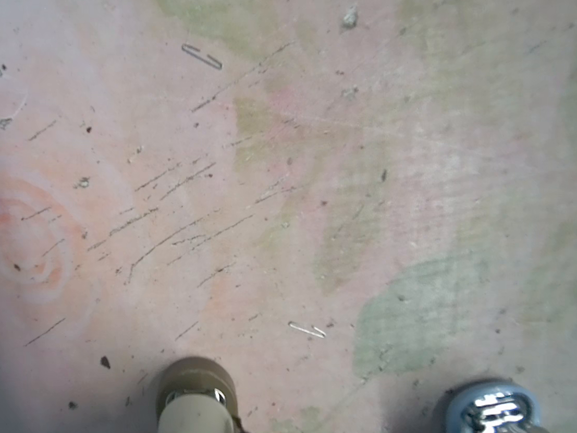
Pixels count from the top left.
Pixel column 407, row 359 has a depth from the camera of 5 in.
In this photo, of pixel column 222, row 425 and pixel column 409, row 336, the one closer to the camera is pixel column 222, row 425.
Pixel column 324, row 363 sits 5 in from the camera.
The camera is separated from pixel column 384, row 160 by 5 in.
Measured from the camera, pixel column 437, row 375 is 5 in away.
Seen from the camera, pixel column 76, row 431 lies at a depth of 4 in.
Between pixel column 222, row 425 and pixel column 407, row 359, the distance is 3 in.
